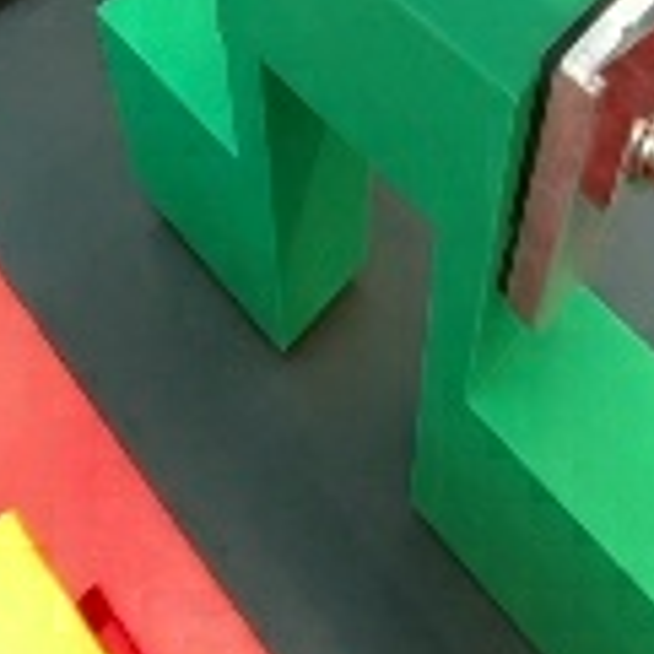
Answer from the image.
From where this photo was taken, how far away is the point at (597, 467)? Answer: 15.7 cm.
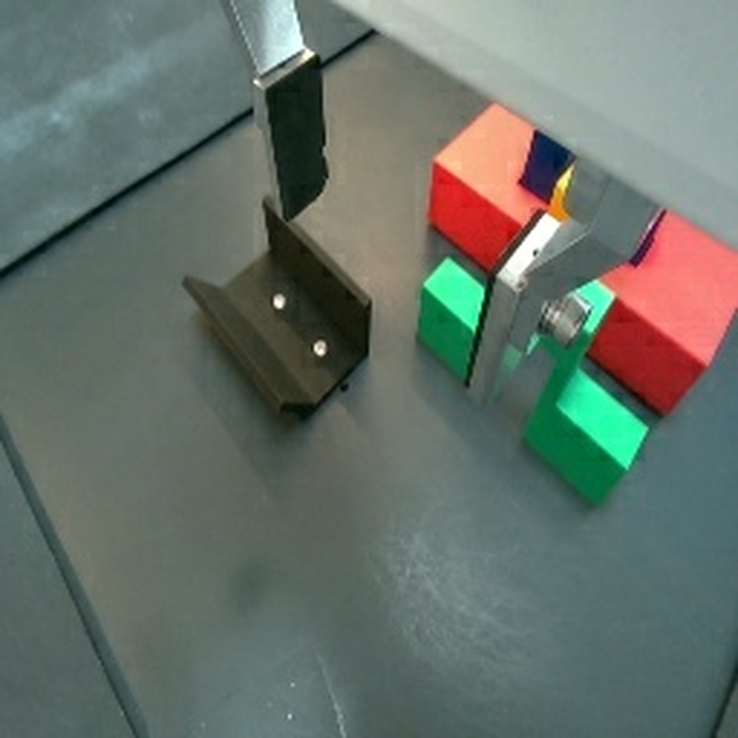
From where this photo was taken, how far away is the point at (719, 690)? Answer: 25.7 cm.
